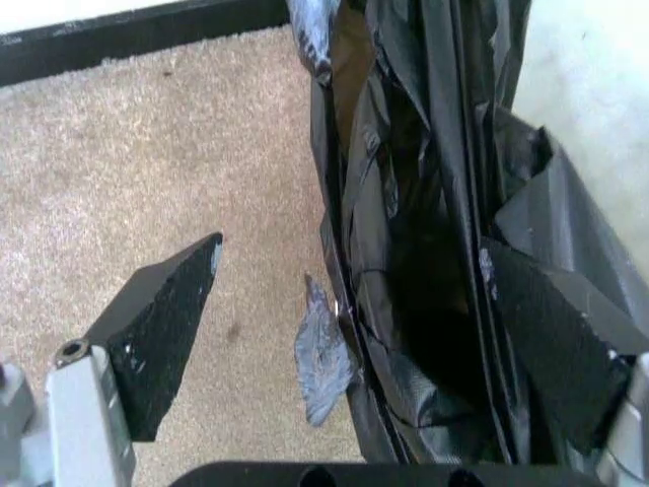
Query: Camera-to-pixel 75,48 range (m)?
Result: Around 0.413 metres
Query: Does pixel 198,399 lie beyond 0.2 metres of the camera?
Result: Yep
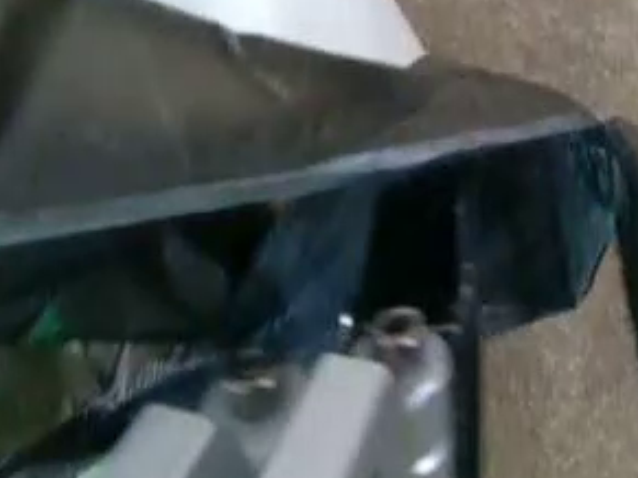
Query: Camera-to-pixel 588,40 range (m)?
Result: Around 0.312 metres
Query: Does pixel 507,9 lie beyond 0.23 metres of the camera?
Result: Yep
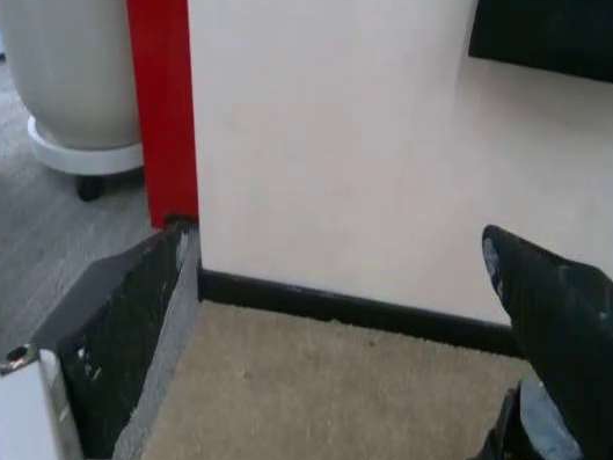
Query: Camera-to-pixel 306,86 range (m)?
Result: Around 0.564 metres
Query: Does pixel 414,166 lie beyond 0.4 metres of the camera?
Result: Yep
